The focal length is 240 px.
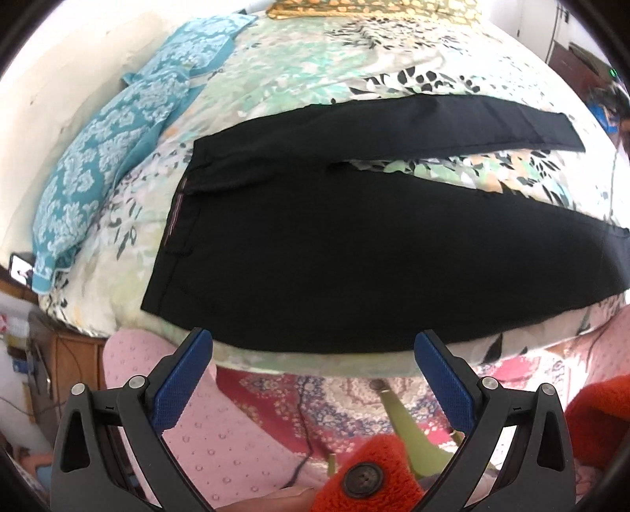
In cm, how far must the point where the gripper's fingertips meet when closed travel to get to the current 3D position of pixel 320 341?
12.0

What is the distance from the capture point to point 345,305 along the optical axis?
24.7 centimetres

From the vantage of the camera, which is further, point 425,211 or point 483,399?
point 425,211

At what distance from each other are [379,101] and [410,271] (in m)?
0.344

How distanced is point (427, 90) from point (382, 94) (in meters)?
0.105

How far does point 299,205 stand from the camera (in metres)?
0.297

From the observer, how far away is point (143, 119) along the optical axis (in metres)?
0.460

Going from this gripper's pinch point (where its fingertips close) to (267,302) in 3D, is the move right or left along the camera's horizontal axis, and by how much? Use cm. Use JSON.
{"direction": "left", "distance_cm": 4.9}

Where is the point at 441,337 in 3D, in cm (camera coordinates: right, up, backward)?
(13.4, -7.9, -21.8)

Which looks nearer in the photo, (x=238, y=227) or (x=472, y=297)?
(x=472, y=297)

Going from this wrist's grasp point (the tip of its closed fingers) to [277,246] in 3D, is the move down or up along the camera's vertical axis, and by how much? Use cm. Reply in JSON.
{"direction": "up", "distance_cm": 5.2}

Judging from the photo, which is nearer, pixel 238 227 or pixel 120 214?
pixel 238 227

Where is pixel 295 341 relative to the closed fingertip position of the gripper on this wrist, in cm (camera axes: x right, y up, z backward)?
(-1.7, -4.9, -11.4)

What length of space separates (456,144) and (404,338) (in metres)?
0.310

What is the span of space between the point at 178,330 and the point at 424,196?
13.76 inches

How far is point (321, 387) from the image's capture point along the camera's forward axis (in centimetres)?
62.3

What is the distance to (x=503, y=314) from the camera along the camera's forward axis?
0.679ft

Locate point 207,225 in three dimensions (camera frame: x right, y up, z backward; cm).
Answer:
(-14.7, 5.0, -31.8)

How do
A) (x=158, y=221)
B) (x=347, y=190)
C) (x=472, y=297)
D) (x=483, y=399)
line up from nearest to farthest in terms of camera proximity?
1. (x=483, y=399)
2. (x=472, y=297)
3. (x=347, y=190)
4. (x=158, y=221)

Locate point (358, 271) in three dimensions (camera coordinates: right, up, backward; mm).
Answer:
(49, -11, -255)

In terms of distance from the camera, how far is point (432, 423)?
0.523 meters

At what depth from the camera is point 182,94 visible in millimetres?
510

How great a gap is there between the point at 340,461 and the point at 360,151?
2.543 ft

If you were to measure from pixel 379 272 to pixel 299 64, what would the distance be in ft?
1.933

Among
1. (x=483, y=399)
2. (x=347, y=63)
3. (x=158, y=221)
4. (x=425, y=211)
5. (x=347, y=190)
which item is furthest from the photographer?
(x=347, y=63)

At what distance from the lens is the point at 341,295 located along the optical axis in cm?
25.1

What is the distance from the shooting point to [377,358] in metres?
0.233
